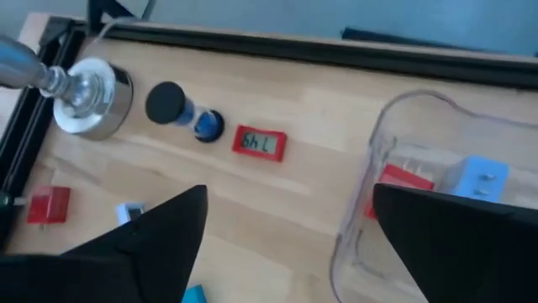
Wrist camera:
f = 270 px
(1) How far sideways must you move the gripper to be aligned with the blue plug block at x=475, y=179? Round it. Tell me briefly.
Solution: Roughly 15cm right for the blue plug block at x=475, y=179.
(2) Along the tool's pointing axis, how far past the tip is the blue plug block at x=475, y=179? Round it. Tell me briefly.
Solution: 10cm.
